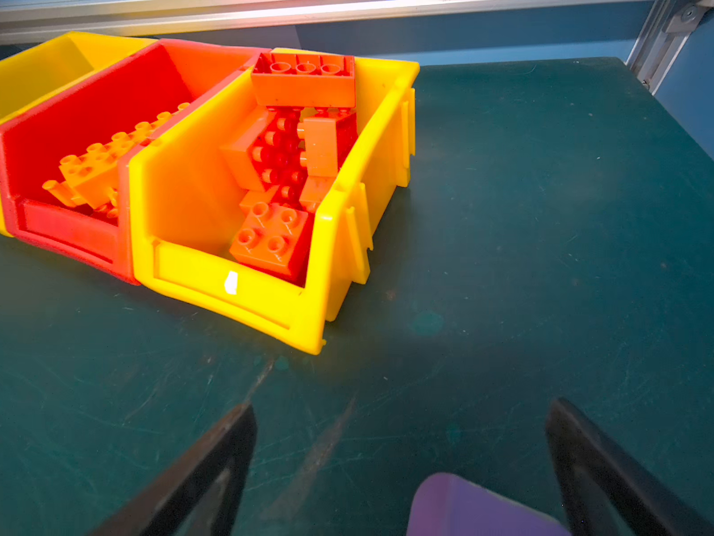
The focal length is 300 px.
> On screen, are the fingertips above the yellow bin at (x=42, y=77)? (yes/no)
No
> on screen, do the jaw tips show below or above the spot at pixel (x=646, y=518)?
Above
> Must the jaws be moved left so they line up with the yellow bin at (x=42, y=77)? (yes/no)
Yes
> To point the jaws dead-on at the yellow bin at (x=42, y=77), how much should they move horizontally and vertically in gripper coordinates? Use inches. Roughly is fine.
Left 12 in, up 4 in
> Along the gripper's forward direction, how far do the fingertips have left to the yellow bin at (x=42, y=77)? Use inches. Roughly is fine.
10 in
